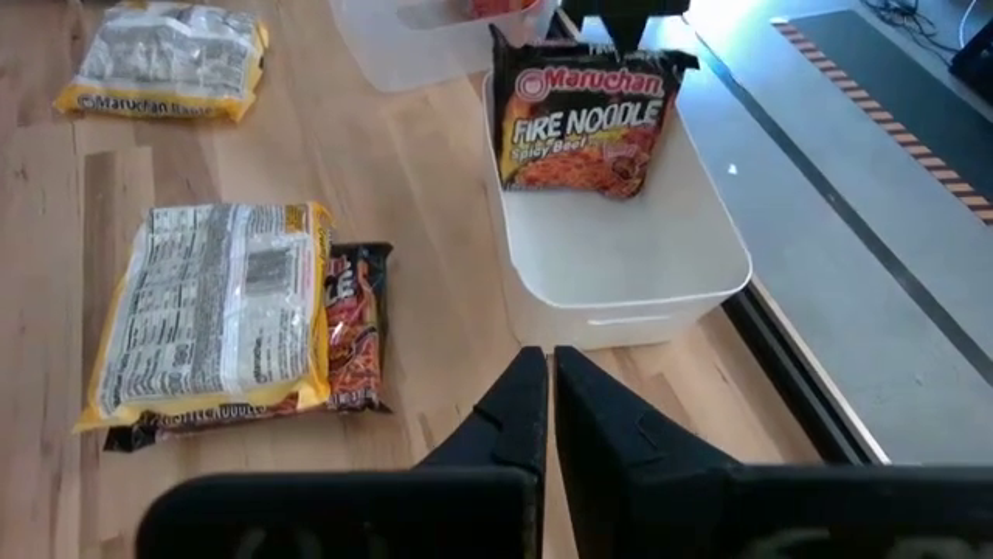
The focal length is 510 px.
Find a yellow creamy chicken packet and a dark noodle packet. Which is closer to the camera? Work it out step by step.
Yellow creamy chicken packet: at (214, 326), depth ≈ 25.2 cm
Dark noodle packet: at (584, 98), depth ≈ 34.5 cm
Depths: 25.2 < 34.5
Closer to the camera: yellow creamy chicken packet
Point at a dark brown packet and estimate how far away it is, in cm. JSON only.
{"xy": [157, 427], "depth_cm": 25.9}
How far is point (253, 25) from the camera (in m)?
0.433
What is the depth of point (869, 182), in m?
1.751
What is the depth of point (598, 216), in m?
0.397
